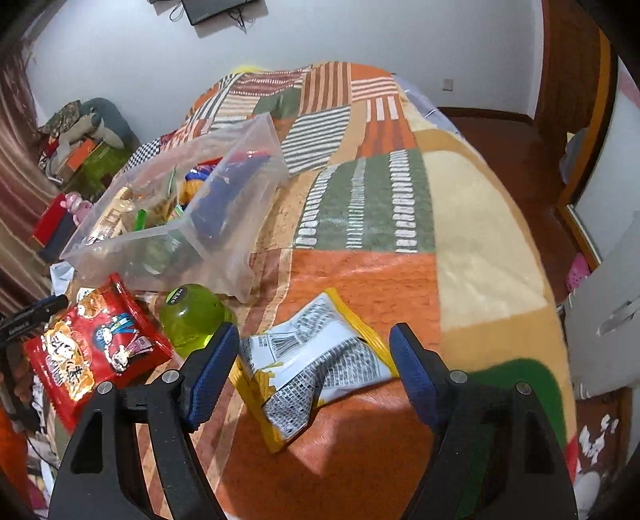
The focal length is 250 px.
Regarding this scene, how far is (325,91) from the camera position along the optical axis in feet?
1.55

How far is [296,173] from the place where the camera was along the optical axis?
0.888ft

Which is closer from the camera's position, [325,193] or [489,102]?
[325,193]

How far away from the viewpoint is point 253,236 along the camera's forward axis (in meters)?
0.18

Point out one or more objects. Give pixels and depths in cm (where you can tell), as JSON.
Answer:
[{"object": "bedspread", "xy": [380, 200], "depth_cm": 17.8}, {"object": "red snack bag", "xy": [92, 344]}, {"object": "green round jar", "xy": [191, 316], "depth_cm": 13.4}]

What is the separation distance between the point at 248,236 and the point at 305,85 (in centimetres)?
51.7

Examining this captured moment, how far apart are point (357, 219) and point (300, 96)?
48.0cm

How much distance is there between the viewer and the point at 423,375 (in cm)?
7.3

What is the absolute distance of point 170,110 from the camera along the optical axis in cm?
118.0

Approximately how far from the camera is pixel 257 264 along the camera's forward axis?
0.604 ft

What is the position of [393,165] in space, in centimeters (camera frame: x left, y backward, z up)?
(-7.2, -19.9, 8.9)

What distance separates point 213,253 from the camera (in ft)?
0.45

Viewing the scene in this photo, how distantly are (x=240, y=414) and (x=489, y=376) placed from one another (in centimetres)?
13.6

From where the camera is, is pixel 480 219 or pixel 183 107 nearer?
pixel 480 219

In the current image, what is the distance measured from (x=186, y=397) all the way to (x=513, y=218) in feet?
0.80

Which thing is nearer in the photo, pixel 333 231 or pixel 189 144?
pixel 333 231

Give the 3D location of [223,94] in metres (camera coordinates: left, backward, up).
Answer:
(0.224, -0.485, 0.432)

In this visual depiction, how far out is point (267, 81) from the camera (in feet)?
1.73
